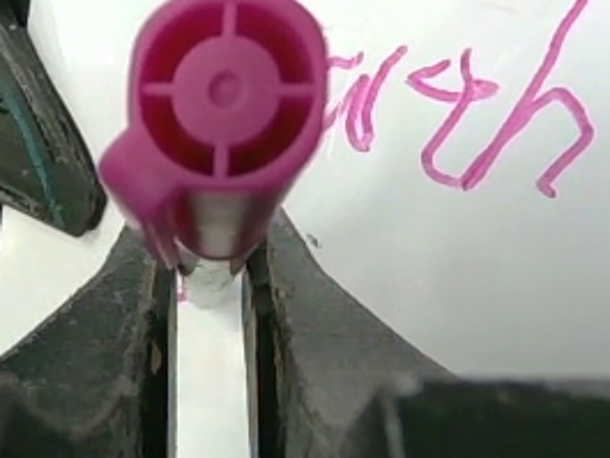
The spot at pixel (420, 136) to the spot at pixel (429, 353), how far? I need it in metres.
about 0.046 metres
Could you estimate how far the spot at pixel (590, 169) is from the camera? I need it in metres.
about 0.177 metres
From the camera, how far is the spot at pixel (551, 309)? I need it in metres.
about 0.185 metres
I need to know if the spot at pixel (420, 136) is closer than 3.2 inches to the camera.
no
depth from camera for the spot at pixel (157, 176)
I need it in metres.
about 0.069 metres
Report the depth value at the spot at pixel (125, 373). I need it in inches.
about 3.2 inches
